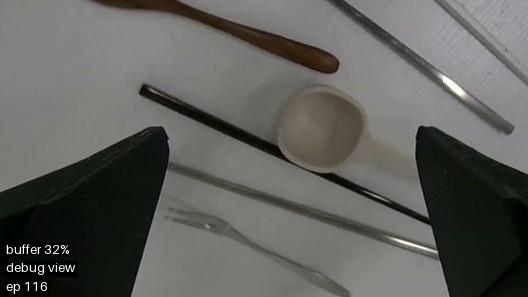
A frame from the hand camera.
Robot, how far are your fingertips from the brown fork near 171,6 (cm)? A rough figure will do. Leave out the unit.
12
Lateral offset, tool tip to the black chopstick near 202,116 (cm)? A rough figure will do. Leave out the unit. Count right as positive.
-5
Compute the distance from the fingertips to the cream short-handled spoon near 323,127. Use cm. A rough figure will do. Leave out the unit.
10
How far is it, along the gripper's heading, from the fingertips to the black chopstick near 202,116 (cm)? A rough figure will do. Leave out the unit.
6
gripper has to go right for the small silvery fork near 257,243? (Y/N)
N
